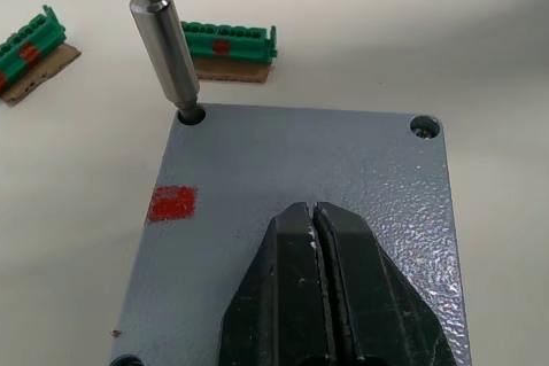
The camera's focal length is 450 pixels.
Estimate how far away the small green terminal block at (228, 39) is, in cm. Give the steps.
Physical span ≈ 1.3 cm
Edge pixels: (228, 58), (229, 27)
Span in pixels = √((229 − 228)² + (58 − 27)²) = 31 px
Distance = focal length × physical span ÷ span in pixels = 450 × 1.3 ÷ 31 = 18.9 cm
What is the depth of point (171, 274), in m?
0.098
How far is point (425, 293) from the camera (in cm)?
9.0
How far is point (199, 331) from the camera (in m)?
0.089
